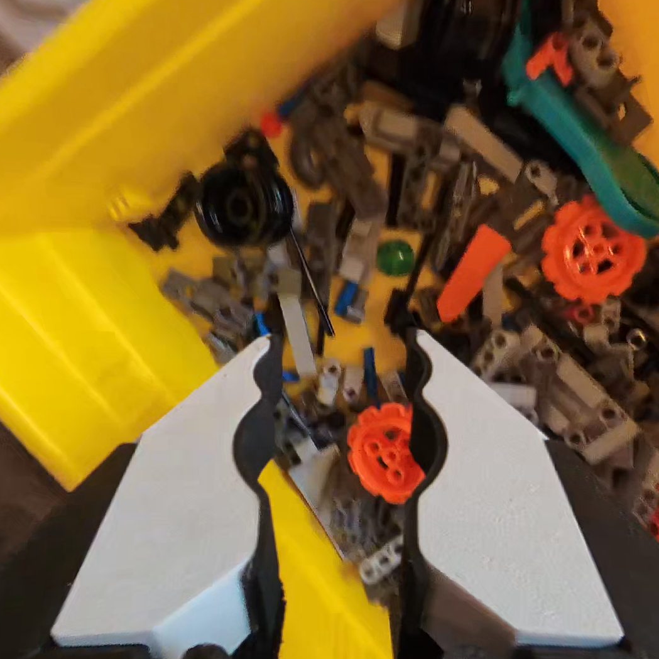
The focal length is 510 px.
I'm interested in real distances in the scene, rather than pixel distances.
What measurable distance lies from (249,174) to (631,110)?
132 millimetres

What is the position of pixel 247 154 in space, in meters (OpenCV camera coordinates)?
(-0.030, -0.064, 0.199)

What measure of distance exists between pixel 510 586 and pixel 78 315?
142mm

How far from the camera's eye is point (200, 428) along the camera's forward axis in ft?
0.318

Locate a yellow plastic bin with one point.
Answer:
(149, 55)

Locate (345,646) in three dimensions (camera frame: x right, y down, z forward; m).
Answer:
(0.007, 0.126, 0.187)

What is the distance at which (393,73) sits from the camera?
0.180 meters

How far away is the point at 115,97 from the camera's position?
125 mm

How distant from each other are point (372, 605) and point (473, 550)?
0.589 ft

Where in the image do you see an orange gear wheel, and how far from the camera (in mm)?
(381, 453), 205 mm

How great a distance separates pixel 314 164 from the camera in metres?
0.201

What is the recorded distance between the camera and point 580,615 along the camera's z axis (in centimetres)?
6.0

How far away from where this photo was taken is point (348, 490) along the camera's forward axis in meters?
0.220

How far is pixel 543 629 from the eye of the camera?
0.058 metres

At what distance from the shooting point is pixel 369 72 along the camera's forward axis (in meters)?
0.180
